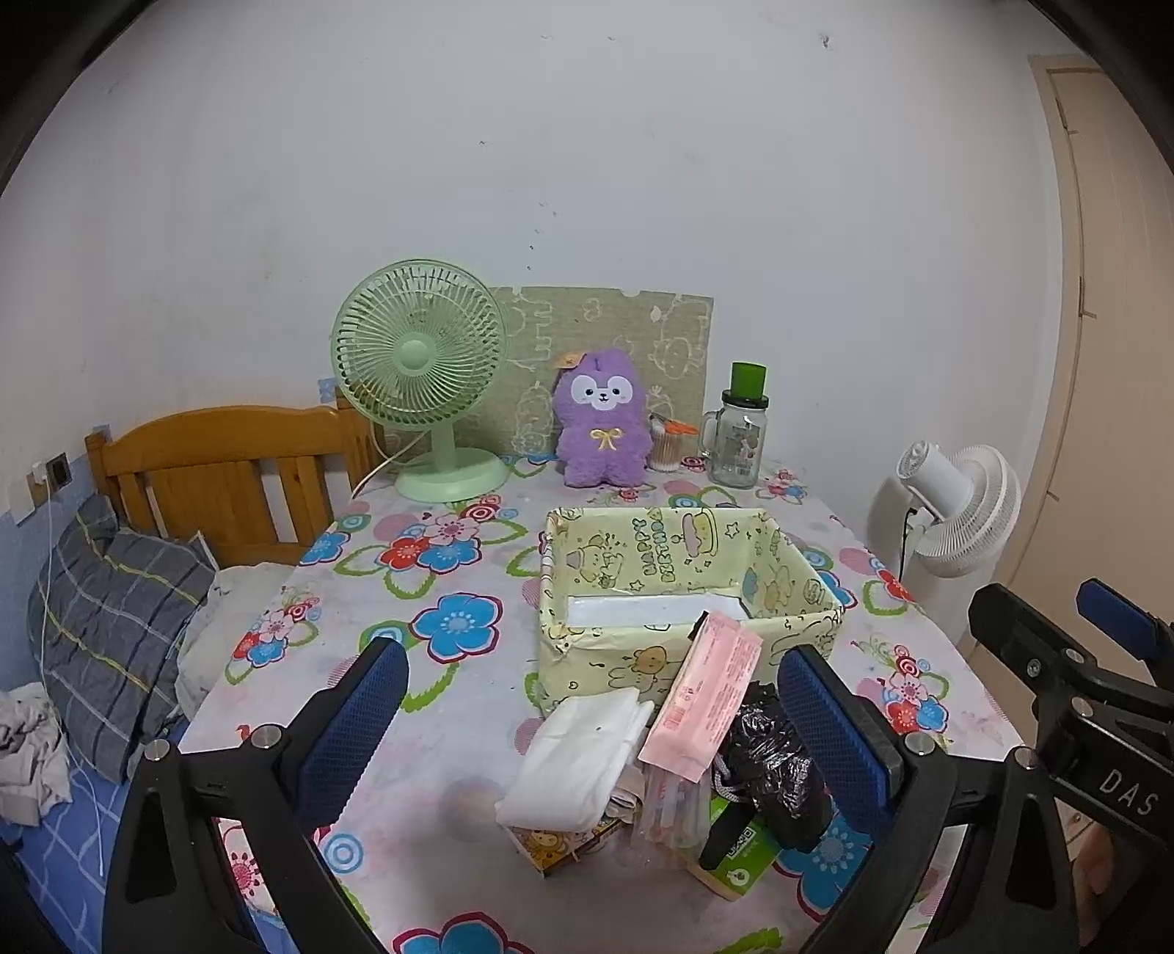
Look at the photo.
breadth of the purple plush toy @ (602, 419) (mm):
136
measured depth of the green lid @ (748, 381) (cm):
60
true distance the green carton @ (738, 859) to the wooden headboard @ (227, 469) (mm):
1002
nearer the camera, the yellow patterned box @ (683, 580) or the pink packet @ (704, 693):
pink packet
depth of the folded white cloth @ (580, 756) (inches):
8
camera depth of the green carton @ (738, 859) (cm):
18
